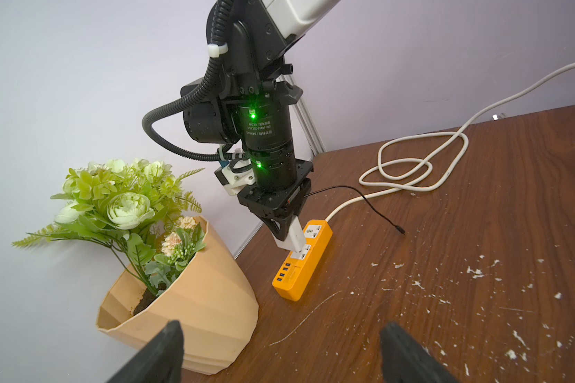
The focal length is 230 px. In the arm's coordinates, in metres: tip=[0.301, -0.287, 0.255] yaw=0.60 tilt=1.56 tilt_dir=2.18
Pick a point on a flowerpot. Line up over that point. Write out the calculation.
Flowerpot: pixel (208, 299)
Going straight down, the gripper lands: below the picture
Gap right in the picture ≈ -0.170 m
Gap up in the picture ≈ 0.157 m
Picture right, in the arm's axes = (cos(yaw), sin(yaw)) = (cos(0.60), sin(0.60)) = (0.825, 0.565)
Picture up, in the arm's axes = (-sin(yaw), cos(yaw)) = (-0.565, 0.825)
Move = gap right × picture right + gap up × picture up = -0.170 × (0.825, 0.565) + 0.157 × (-0.565, 0.825) = (-0.229, 0.033) m
Target = tip + move = (0.301, -0.287) + (-0.229, 0.033) = (0.072, -0.254) m
Distance to move = √((-0.229)² + 0.033²) = 0.231 m
Lined up before the move (within 0.02 m)? 0.231 ≥ 0.02, so no
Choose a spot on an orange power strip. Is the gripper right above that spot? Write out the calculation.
Orange power strip: pixel (291, 277)
Going straight down, the gripper lands: below the picture
Gap right in the picture ≈ -0.090 m
Gap up in the picture ≈ 0.234 m
Picture right, in the arm's axes = (cos(yaw), sin(yaw)) = (cos(0.60), sin(0.60)) = (0.825, 0.565)
Picture up, in the arm's axes = (-sin(yaw), cos(yaw)) = (-0.565, 0.825)
Move = gap right × picture right + gap up × picture up = -0.090 × (0.825, 0.565) + 0.234 × (-0.565, 0.825) = (-0.206, 0.142) m
Target = tip + move = (0.301, -0.287) + (-0.206, 0.142) = (0.095, -0.145) m
Distance to move = √((-0.206)² + 0.142²) = 0.250 m
Lined up (within 0.02 m)? 0.250 ≥ 0.02, so no
